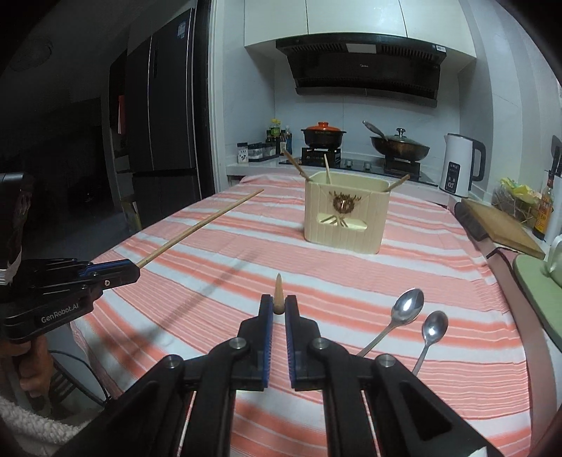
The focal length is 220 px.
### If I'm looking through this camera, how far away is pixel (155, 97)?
95.4 centimeters

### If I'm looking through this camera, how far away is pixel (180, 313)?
26.8 centimeters

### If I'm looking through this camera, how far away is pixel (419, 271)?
33.1 centimeters

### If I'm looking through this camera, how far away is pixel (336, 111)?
116.3 centimeters

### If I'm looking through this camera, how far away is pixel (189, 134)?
96.4 centimeters

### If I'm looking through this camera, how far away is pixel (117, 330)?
22.3 centimeters

